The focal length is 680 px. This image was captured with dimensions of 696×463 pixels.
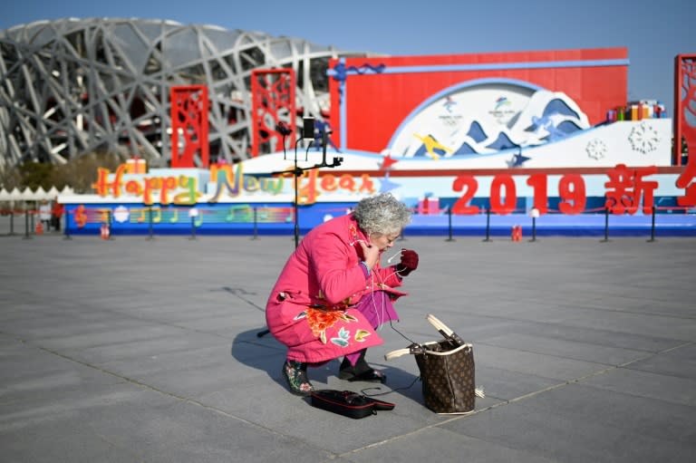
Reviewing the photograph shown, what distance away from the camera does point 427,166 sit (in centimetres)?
3162

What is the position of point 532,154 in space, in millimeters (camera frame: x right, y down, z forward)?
(8469, -3537, 31266)

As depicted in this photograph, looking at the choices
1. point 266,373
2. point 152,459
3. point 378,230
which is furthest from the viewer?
point 266,373

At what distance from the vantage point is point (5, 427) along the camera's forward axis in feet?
15.0

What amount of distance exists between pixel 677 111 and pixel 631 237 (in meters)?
10.4

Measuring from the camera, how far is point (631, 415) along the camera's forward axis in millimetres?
4730

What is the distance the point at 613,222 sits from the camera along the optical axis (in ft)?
84.2

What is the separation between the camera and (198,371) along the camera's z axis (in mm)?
6137

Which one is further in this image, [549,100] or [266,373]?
[549,100]

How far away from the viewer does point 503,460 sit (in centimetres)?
394

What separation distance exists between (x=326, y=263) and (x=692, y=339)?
4587mm

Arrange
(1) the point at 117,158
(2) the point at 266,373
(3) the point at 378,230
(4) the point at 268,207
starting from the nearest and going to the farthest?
(3) the point at 378,230 → (2) the point at 266,373 → (4) the point at 268,207 → (1) the point at 117,158

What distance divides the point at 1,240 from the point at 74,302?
694 inches

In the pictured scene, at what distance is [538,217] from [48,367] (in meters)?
22.4

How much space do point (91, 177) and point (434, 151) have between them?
146ft

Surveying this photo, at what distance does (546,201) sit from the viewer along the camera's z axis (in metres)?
27.3

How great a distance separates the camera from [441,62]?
34875 mm

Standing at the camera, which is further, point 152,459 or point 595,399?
point 595,399

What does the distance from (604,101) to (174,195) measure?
2129cm

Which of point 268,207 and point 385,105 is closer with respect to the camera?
point 268,207

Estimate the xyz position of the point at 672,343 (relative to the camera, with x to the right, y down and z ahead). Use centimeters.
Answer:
(336, 116, 704)

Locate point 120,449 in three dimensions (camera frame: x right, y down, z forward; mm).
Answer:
(-1393, 1335, 4160)

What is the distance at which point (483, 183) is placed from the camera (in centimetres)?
2961
